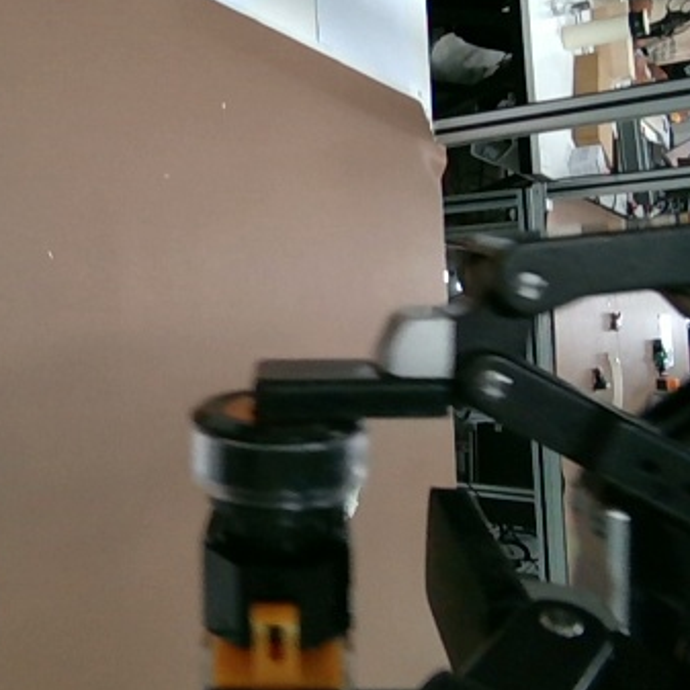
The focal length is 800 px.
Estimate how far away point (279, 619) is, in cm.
21.1
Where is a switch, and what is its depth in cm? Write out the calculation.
Pixel: (273, 549)
Endpoints: (203, 553), (351, 553)
Span in pixels = 351 - 203 = 148 px
Actual span ≈ 4.1 cm
Distance = focal length · actual span / span in pixels = 800 · 4.1 / 148 = 22.2 cm
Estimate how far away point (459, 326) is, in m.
0.222
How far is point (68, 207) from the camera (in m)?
0.653
